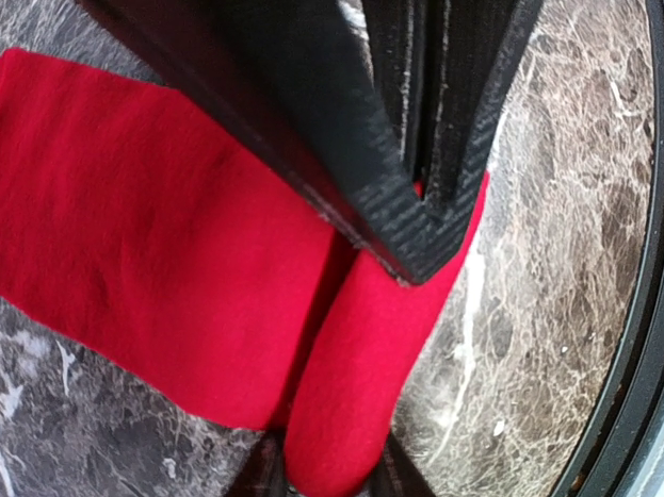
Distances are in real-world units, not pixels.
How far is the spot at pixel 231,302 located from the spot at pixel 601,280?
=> ~4.7 inches
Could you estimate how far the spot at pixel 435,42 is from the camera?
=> ~2.1 inches
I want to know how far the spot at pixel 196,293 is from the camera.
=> ~3.2 inches
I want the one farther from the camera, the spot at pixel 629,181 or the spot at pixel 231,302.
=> the spot at pixel 629,181
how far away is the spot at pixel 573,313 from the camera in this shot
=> ~4.1 inches
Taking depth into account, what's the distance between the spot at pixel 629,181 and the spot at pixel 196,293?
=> ~6.0 inches
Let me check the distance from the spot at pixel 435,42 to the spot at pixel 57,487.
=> ~6.9 inches
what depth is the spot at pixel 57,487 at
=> ~3.5 inches
